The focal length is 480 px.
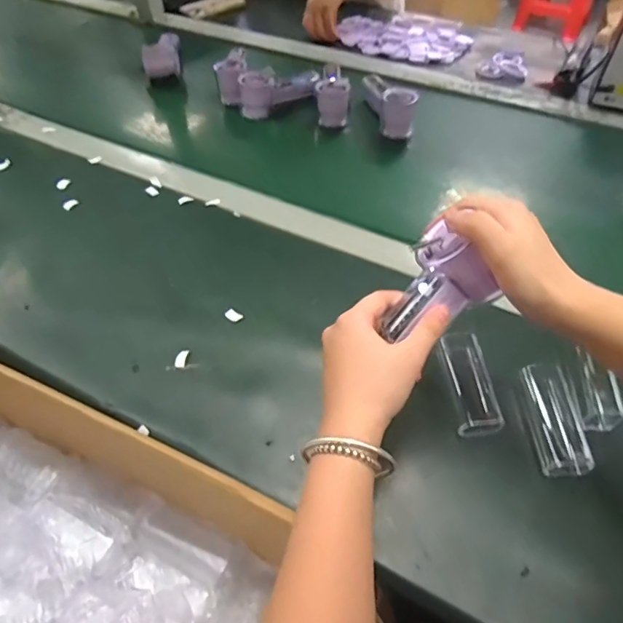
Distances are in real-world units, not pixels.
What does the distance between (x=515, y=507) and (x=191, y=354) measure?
0.343 meters

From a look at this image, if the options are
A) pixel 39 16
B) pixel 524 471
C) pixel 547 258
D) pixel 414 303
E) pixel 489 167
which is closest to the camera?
pixel 547 258

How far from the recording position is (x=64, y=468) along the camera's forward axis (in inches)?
19.77

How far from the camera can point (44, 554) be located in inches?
17.40

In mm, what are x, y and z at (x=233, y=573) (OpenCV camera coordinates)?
(-72, 243, 441)

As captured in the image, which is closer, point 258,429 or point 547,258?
point 547,258

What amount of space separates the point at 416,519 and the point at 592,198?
496 mm

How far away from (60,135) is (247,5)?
0.641 m

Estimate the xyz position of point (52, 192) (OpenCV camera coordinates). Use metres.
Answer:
(-0.371, -0.170, 0.680)

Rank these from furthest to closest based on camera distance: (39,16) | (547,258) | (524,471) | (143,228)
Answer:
(39,16) → (143,228) → (524,471) → (547,258)

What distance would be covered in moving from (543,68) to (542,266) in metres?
0.782

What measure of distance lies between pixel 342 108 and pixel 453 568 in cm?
66.7

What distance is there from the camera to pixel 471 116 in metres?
0.788

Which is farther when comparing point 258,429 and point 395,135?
point 395,135

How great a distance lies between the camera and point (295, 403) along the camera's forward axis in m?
0.466

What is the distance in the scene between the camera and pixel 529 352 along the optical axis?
0.469 metres

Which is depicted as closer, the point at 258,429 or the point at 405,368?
the point at 405,368

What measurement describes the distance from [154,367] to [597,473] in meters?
0.433

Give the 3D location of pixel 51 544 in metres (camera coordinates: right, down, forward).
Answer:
(-0.244, 0.218, 0.447)

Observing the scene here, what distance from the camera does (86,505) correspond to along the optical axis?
1.555ft

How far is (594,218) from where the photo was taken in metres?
0.629

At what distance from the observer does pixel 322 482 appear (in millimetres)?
295

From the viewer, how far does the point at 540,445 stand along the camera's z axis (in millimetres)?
434
